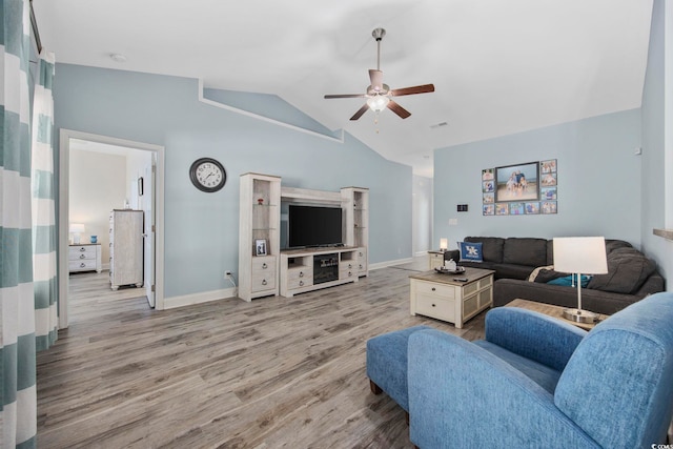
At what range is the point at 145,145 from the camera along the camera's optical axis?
11.3 ft

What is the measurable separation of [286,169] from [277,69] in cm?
157

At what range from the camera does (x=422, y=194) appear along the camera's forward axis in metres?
9.28

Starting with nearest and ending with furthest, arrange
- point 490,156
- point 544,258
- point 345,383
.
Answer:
point 345,383
point 544,258
point 490,156

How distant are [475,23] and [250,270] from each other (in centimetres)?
402

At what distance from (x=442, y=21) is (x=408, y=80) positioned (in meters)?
1.06

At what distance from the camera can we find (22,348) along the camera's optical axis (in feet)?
3.58

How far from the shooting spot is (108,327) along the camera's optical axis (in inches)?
115

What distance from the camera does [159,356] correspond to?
7.59ft

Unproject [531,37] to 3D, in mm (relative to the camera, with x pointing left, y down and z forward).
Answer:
(-2128, -2042, 2992)

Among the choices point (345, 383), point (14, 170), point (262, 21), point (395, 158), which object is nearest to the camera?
point (14, 170)

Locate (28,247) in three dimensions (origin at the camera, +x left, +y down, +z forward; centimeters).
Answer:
(134, 10, 120)

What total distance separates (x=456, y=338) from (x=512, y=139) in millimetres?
5113

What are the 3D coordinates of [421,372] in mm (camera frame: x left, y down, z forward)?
(-378, 663, 1226)

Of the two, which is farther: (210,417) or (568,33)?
(568,33)

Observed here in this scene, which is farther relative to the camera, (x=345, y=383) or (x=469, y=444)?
(x=345, y=383)

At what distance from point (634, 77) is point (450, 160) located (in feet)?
9.13

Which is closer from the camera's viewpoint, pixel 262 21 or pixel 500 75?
pixel 262 21

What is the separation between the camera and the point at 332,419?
1595 millimetres

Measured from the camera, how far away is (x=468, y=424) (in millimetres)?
1029

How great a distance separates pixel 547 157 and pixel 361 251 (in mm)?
3586

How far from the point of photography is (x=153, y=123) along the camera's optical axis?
11.5ft

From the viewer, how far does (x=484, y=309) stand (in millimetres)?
3365
